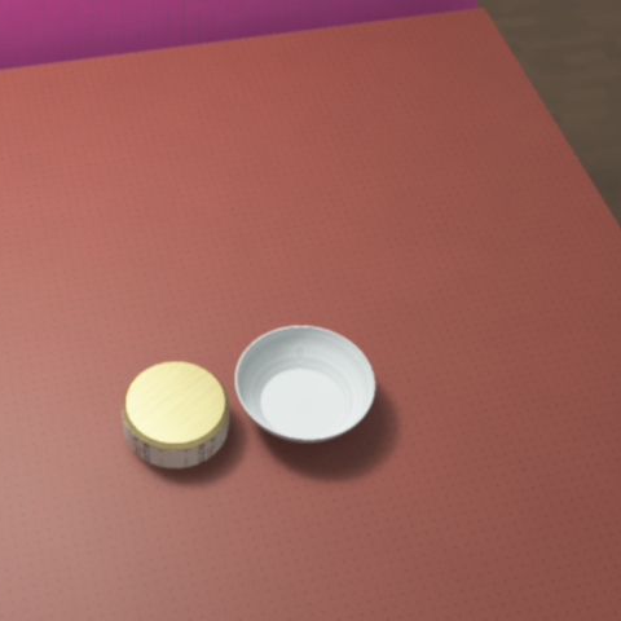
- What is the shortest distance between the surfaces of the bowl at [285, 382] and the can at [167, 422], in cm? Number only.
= 0.8
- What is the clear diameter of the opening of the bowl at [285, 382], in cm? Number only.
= 11.0
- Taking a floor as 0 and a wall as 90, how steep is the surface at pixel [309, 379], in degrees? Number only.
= 0
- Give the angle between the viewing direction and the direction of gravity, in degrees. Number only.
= 40
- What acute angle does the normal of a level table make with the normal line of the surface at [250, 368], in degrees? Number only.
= 57
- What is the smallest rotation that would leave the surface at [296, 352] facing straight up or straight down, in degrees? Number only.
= 50
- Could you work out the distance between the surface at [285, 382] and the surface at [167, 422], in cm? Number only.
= 11.7
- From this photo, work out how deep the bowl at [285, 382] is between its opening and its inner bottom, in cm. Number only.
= 3.1
